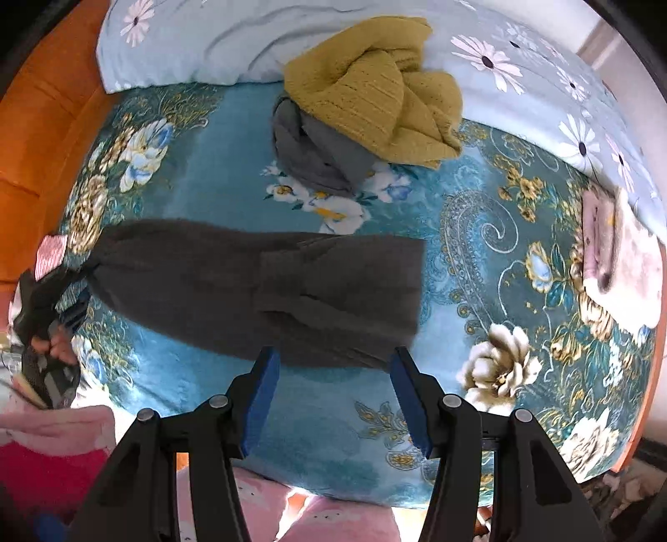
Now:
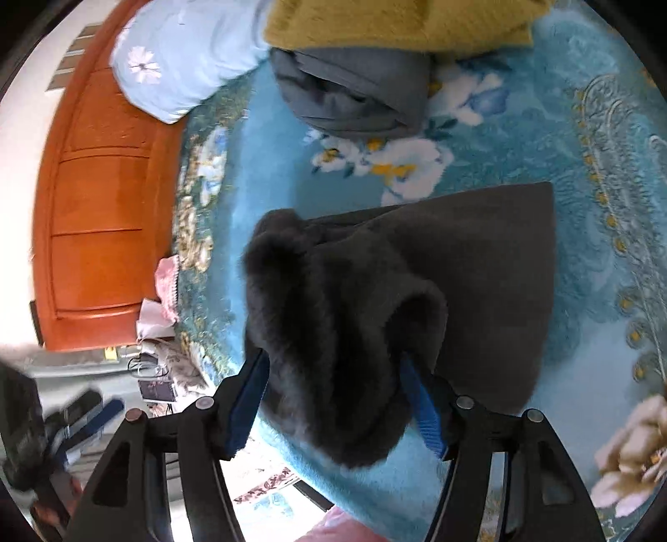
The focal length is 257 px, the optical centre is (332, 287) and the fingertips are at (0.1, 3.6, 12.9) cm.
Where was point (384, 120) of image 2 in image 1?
[336, 183]
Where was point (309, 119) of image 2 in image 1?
[291, 162]
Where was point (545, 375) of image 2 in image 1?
[415, 333]
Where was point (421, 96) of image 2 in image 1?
[363, 177]
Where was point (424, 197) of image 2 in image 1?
[349, 234]
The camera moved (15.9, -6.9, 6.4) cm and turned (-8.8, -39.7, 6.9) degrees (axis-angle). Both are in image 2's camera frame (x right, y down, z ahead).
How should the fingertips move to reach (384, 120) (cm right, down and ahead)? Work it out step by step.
Same point in image 1: (336, 183)
Lens distortion: too large to triangulate
Estimated depth ≈ 19.2 cm
Right of the camera ≈ 4.7 cm
Down from the camera ≈ -15.0 cm
Offset = (right, down, depth) − fingertips = (4.7, -15.0, 19.2) − (0.1, 3.6, 12.9) = (4.6, -18.6, 6.3) cm
Is that point where the fingertips would close? no
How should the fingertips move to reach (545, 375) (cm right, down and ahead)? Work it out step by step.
Same point in image 1: (415, 333)
Lens distortion: too large to triangulate
Estimated depth ≈ 12.6 cm
Right of the camera ≈ 15.0 cm
Down from the camera ≈ 6.3 cm
Offset = (right, down, depth) − fingertips = (15.0, 6.3, 12.6) − (0.1, 3.6, 12.9) = (14.9, 2.7, -0.3) cm
Is that point where the fingertips would close? no
